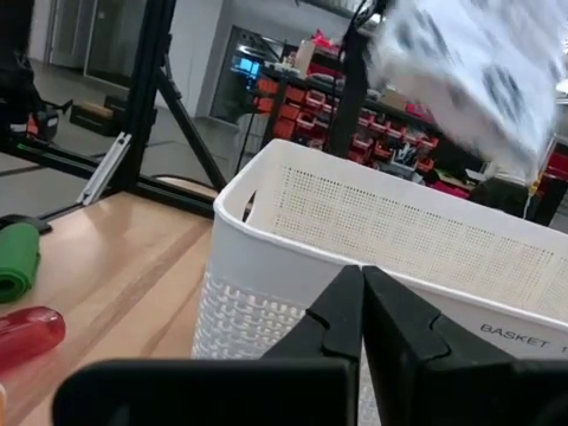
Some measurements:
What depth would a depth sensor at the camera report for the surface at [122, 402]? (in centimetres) 3.6 centimetres.
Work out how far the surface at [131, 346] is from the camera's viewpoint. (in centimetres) 37.5 centimetres.
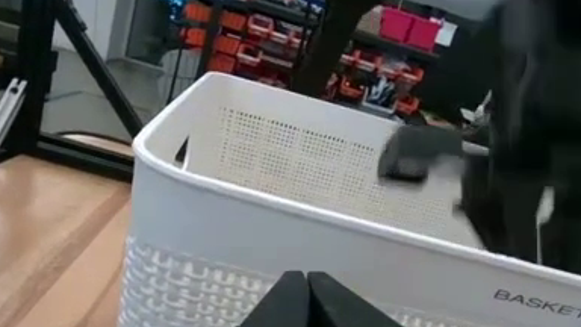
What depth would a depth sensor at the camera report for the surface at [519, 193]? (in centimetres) 27.6 centimetres.
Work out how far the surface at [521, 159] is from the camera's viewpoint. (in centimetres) 27.6 centimetres.
